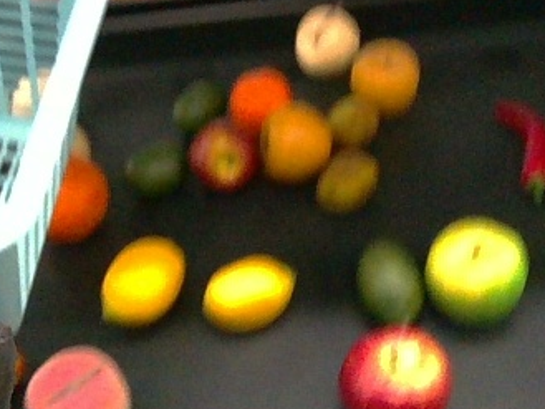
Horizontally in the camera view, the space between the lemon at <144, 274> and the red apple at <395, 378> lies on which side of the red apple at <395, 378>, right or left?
left
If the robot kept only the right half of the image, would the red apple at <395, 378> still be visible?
yes
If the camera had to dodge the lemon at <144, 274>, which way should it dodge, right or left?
right
